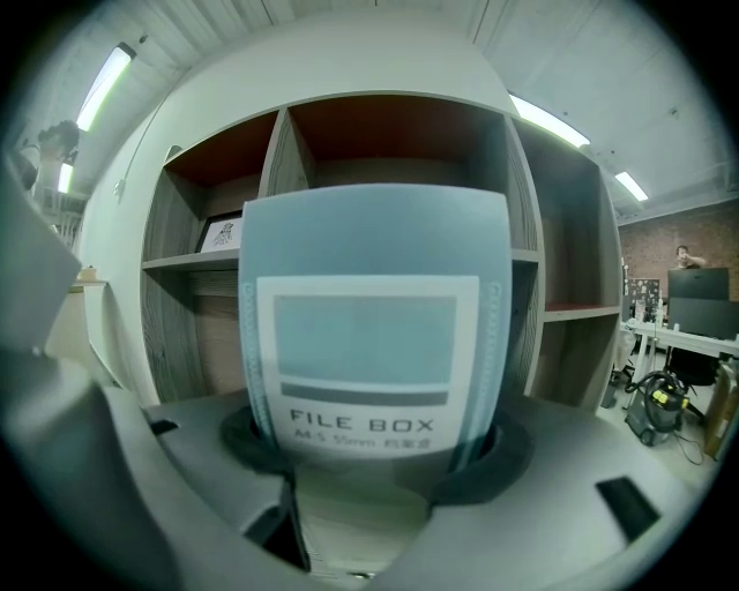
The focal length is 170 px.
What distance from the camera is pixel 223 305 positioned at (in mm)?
296

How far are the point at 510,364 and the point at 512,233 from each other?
6.54 inches

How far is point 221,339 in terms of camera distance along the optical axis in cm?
30.0

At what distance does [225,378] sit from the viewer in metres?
0.303

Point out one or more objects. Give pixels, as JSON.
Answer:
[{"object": "box", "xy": [375, 346]}]

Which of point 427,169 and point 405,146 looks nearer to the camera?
point 405,146

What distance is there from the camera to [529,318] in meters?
0.153

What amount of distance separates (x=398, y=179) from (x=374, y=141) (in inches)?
3.05

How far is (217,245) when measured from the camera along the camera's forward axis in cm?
27.1

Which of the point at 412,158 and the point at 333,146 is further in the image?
the point at 412,158

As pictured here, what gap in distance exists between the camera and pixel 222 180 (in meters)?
0.285

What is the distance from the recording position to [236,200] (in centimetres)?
29.6

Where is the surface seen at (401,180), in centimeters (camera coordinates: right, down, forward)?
(5.7, -20.0, 27.4)

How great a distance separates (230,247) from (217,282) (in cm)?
8.5

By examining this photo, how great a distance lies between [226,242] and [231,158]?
6.52 inches

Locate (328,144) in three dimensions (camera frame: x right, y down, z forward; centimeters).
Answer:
(-6.8, -25.1, 23.7)

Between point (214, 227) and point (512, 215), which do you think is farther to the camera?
point (214, 227)

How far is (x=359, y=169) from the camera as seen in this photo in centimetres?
27.7
